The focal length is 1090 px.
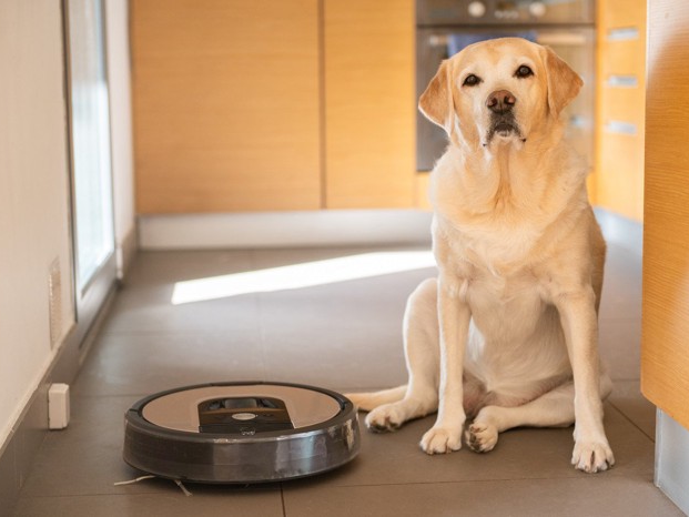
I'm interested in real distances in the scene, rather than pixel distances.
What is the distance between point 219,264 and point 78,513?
3441 millimetres

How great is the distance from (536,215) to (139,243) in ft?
13.0

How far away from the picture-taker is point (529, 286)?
108 inches

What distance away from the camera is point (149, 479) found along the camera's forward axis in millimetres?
2579

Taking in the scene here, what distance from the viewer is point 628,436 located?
2.91 meters

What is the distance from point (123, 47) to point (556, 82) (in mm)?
3641

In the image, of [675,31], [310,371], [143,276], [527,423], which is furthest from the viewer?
[143,276]

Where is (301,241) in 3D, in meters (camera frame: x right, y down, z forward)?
(-0.25, -0.10, 6.40)

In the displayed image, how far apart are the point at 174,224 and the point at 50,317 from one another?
314 centimetres

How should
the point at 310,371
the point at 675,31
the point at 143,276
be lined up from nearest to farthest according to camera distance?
the point at 675,31, the point at 310,371, the point at 143,276

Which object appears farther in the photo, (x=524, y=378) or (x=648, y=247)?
(x=524, y=378)

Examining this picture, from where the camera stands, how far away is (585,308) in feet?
8.89

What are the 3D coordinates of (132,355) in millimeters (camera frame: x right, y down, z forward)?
(-747, 342, 3851)

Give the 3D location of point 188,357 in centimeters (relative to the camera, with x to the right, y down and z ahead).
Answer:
(-55, 35, 381)

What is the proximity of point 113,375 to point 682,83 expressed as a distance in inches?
83.3

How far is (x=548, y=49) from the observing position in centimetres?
275

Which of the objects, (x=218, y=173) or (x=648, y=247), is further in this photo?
(x=218, y=173)

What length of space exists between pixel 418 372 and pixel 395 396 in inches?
4.9

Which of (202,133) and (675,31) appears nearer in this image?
(675,31)

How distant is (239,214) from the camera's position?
636 cm

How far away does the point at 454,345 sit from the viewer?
2853 mm

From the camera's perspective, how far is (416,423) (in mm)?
3019

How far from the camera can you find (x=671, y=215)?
230 centimetres
